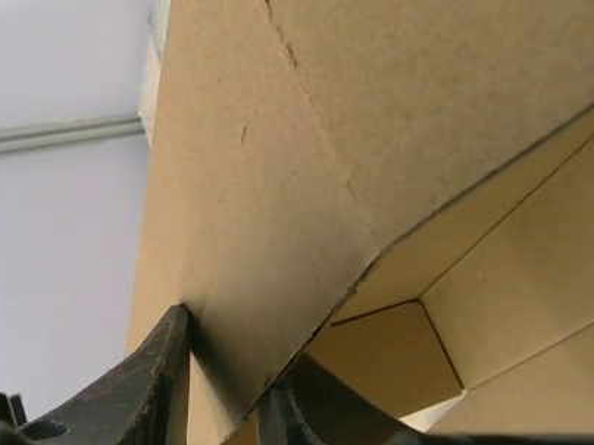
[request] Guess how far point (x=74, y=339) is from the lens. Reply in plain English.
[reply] The z-distance from the camera to point (x=74, y=339) is 79.8 centimetres.
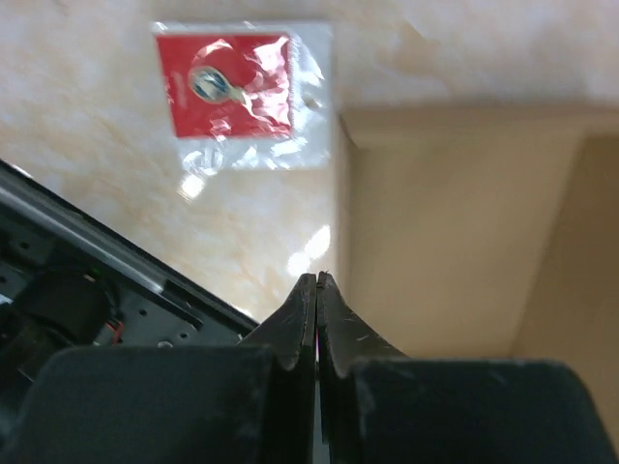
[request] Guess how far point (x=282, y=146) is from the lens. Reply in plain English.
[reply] The z-distance from the camera to point (x=282, y=146) is 27.0 centimetres.
